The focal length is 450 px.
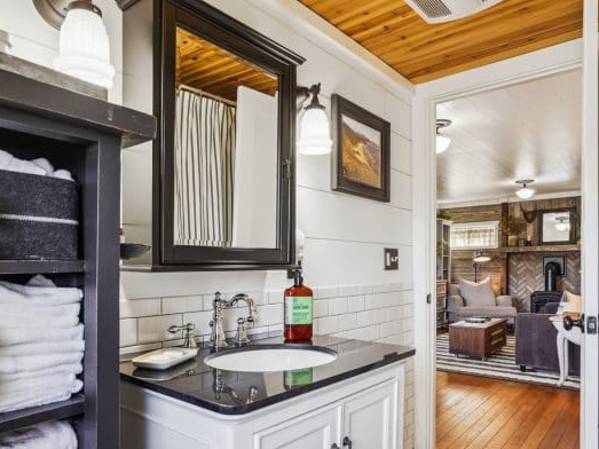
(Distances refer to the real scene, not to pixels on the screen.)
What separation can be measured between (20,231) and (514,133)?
4439 mm

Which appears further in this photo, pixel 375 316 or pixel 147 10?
pixel 375 316

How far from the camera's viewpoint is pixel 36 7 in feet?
3.72

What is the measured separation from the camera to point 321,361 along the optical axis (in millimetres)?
1534

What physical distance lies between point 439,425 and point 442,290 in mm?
5161

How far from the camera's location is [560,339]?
4.64 metres

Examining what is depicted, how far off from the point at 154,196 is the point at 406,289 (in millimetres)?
1864

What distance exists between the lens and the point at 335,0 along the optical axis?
1.95 metres

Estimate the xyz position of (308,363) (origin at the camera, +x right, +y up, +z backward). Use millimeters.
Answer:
(30, -490, -1571)

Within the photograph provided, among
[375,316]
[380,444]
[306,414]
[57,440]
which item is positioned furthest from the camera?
[375,316]

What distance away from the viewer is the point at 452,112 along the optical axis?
3741 millimetres

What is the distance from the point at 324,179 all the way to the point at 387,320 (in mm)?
904

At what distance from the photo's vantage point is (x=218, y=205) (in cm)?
144

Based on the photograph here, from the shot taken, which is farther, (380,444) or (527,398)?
(527,398)

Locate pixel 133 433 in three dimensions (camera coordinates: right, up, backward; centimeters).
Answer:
(-44, -56, -116)

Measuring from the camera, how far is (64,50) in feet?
3.42

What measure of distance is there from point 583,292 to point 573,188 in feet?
23.8

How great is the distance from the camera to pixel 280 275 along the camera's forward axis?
1.83 metres

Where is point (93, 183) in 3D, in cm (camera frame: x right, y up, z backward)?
(-39, 8, -84)

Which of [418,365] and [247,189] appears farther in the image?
[418,365]

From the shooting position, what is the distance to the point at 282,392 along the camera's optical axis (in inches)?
40.7

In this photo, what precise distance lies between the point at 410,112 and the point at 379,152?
22.2 inches

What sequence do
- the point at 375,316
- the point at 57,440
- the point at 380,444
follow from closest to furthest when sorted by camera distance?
the point at 57,440
the point at 380,444
the point at 375,316
